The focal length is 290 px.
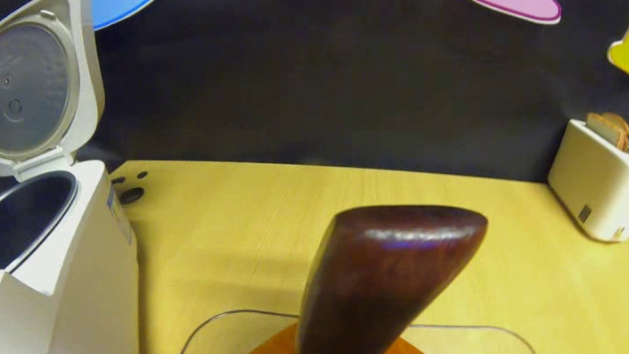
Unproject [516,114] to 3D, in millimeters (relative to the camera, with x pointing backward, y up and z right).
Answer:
(-366, 123, 320)

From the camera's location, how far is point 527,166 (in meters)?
0.433

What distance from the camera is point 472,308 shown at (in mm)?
231

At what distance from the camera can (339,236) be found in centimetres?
5.9

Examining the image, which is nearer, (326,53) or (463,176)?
(326,53)

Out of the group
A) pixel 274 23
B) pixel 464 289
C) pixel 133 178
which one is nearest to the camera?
pixel 464 289

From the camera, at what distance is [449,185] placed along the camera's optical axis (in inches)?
17.74

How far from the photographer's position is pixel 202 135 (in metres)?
0.473

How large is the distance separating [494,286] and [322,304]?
0.293 metres

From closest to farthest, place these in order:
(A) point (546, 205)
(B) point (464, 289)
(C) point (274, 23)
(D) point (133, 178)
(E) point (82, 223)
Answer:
(E) point (82, 223), (B) point (464, 289), (C) point (274, 23), (A) point (546, 205), (D) point (133, 178)

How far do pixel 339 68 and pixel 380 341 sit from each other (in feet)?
1.203

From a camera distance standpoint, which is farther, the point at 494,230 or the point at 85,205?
the point at 494,230

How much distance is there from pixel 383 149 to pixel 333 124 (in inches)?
3.78

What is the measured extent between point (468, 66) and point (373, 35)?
13.9 cm

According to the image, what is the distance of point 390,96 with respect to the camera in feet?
1.256

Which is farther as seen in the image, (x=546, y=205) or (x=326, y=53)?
(x=546, y=205)

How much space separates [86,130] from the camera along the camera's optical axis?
0.794ft

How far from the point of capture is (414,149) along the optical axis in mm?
449

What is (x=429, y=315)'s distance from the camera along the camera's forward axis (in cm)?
23.2

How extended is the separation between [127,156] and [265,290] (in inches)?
18.71

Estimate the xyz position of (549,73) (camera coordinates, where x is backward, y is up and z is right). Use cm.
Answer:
(-29.8, 19.3, 35.3)

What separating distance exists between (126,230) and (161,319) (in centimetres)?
11.5

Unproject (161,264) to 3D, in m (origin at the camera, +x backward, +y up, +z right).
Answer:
(-0.313, -0.122, -0.198)
